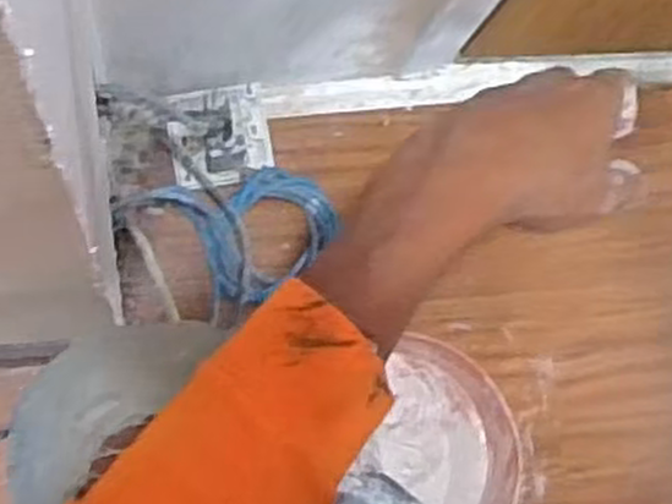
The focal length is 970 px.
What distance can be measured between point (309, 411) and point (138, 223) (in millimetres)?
493

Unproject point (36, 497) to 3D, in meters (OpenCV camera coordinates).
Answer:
(-0.144, 0.118, 0.445)

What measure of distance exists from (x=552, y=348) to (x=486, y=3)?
30.1 centimetres

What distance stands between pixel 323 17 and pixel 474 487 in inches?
15.99

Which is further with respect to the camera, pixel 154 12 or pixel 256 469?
pixel 154 12

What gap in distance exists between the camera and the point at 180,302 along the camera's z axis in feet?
2.72

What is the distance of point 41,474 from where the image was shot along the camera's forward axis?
445 millimetres

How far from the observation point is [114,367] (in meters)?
0.46

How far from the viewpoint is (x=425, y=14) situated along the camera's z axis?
0.79m

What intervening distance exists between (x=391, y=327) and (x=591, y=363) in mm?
541

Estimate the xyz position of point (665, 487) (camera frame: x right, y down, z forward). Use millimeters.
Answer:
(284, 210, 903)

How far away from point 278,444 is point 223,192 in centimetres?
48.6

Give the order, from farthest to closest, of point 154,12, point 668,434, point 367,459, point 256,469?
point 668,434 → point 367,459 → point 154,12 → point 256,469

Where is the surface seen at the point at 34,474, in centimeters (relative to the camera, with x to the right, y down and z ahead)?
(-14.6, 10.8, 44.9)

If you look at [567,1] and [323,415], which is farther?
[567,1]

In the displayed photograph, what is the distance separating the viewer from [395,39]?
0.83m

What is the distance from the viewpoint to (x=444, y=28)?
0.81 metres

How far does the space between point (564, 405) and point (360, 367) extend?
53.9cm

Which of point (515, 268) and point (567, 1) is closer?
point (567, 1)

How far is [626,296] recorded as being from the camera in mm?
912

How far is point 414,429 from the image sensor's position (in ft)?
2.78

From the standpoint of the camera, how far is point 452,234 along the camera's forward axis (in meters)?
0.41

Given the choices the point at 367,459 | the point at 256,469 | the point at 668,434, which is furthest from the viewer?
the point at 668,434
